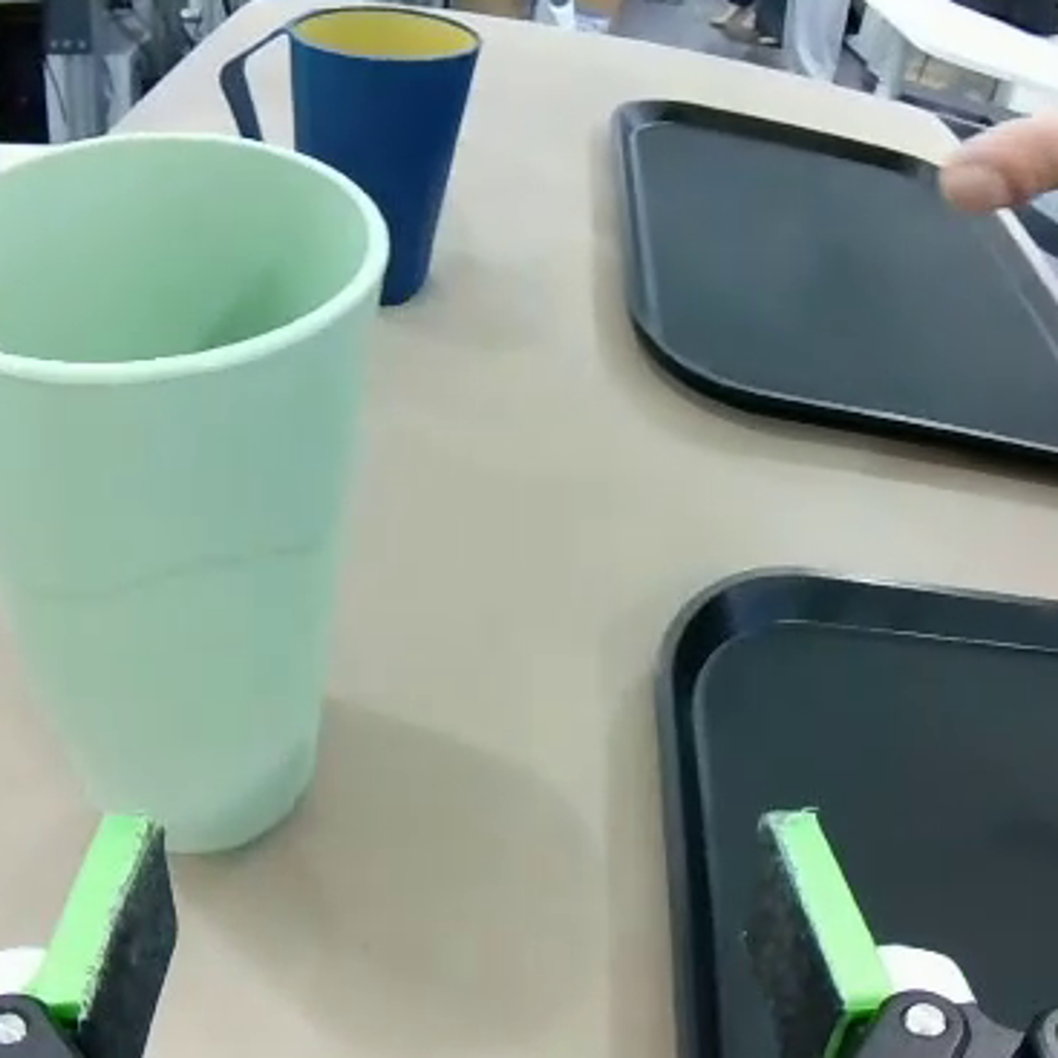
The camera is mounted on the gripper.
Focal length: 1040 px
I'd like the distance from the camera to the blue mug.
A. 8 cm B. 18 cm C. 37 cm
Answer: C
